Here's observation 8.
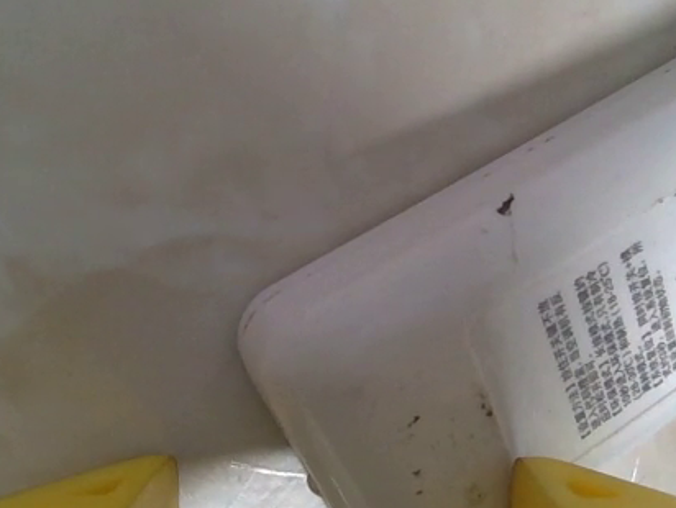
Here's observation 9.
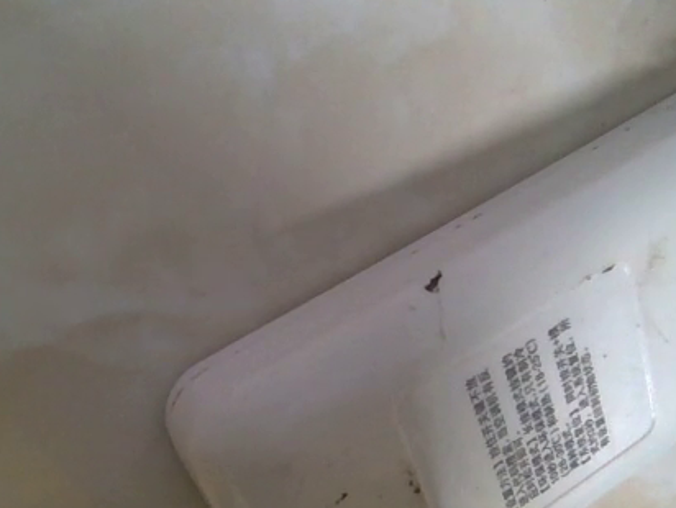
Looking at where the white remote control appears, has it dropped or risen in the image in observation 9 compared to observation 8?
dropped
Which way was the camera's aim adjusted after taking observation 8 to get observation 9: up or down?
up
